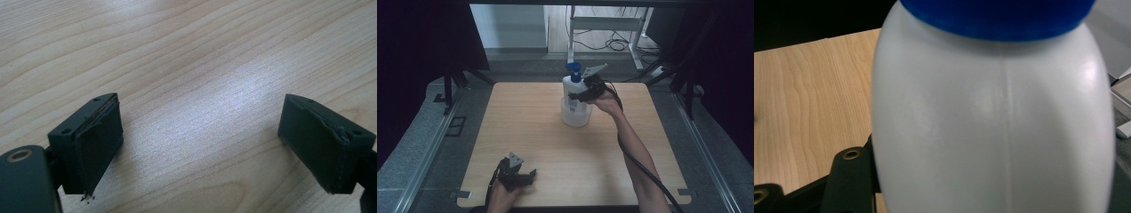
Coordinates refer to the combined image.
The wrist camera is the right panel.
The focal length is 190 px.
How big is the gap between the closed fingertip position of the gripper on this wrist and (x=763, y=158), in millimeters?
293

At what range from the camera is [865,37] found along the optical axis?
43.4cm

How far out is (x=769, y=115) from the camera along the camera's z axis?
0.297 metres

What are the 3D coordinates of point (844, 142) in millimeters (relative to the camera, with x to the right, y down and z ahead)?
(-141, 51, 277)

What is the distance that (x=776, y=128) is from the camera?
28.5 cm

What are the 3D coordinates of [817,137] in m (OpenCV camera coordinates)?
(-0.181, 0.044, 0.280)

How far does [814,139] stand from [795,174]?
1.97 inches

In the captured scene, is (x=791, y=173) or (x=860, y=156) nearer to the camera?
(x=860, y=156)

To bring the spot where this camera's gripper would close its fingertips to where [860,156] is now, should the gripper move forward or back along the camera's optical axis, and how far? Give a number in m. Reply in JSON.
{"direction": "back", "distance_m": 0.042}

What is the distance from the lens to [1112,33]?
44.56 inches

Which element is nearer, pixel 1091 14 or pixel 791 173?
pixel 791 173

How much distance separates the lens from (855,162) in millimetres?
67

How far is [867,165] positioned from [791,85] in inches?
14.29

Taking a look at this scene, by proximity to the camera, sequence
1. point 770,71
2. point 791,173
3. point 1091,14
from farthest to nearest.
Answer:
point 1091,14 > point 770,71 > point 791,173

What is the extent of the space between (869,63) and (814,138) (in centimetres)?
17.2

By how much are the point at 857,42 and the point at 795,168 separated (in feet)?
0.916

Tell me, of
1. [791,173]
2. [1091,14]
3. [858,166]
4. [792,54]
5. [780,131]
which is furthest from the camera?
[1091,14]

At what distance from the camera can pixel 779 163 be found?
254 mm

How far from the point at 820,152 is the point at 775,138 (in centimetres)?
7.3

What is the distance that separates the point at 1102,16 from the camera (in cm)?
113.9

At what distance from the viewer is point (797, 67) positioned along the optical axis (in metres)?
0.362

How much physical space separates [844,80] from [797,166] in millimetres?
160

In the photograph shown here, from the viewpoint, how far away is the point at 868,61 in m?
0.384

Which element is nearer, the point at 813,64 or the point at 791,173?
the point at 791,173

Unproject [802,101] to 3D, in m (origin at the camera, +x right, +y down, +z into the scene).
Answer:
(-0.229, -0.009, 0.316)

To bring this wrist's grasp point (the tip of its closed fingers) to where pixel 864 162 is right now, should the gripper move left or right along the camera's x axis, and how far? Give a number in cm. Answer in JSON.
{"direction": "left", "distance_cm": 3.6}

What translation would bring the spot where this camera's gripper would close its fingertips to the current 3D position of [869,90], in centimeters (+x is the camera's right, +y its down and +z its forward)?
(-13.6, -3.8, 22.6)
